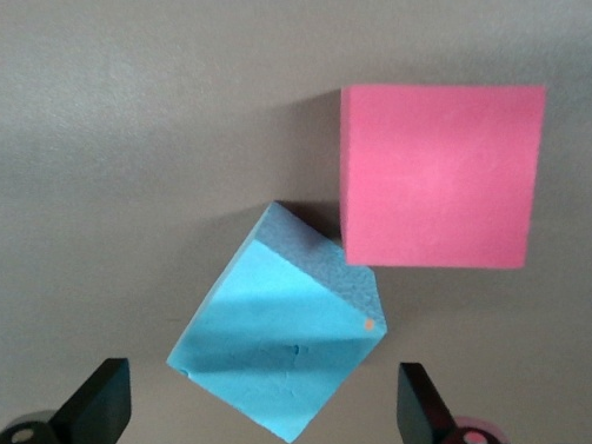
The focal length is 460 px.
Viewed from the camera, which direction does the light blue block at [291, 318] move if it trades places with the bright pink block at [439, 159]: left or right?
right
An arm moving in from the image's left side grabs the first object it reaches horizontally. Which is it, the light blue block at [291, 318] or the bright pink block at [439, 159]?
the light blue block
